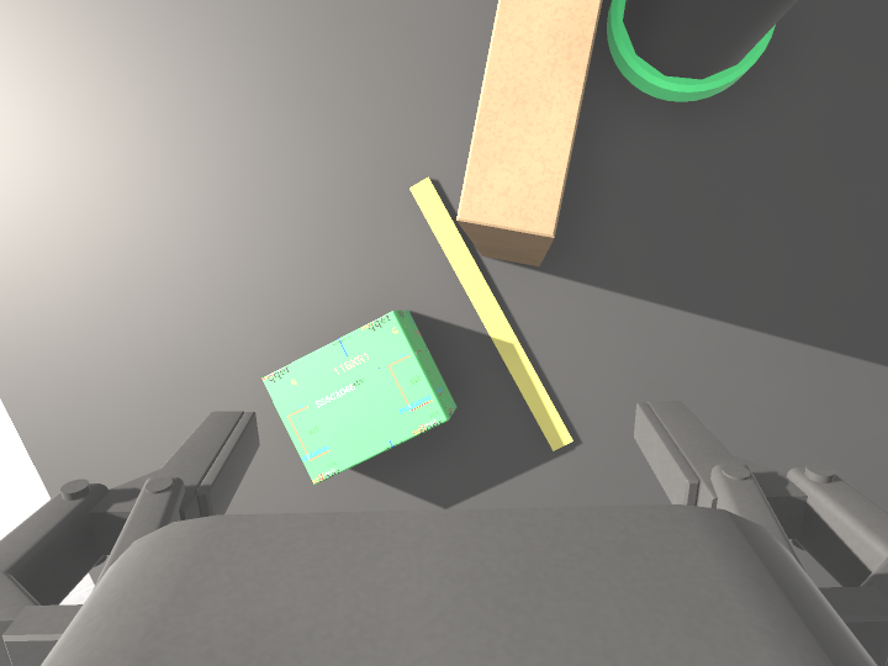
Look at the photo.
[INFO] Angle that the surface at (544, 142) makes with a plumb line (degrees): 90°
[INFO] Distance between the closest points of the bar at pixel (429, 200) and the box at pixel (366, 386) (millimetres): 37 millimeters
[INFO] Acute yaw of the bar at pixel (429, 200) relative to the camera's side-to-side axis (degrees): 61°
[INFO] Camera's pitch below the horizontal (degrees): 83°
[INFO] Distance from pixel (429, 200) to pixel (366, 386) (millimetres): 121 millimeters
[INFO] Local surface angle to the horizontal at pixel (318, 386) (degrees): 0°
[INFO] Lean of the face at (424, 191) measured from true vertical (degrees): 90°
